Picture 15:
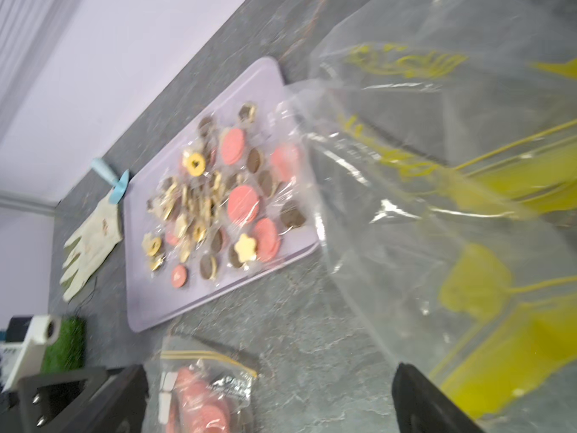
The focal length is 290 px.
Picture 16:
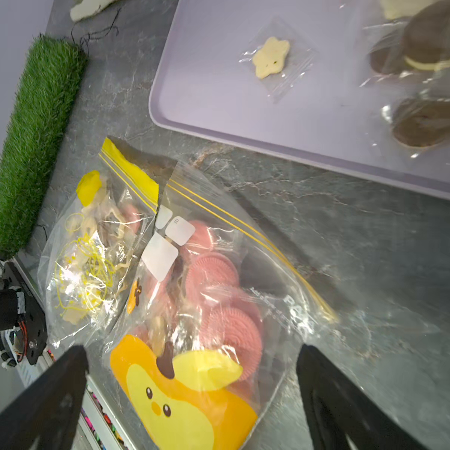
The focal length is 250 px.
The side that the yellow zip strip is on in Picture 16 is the right.
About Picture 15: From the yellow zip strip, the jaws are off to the right as seen in the photo.
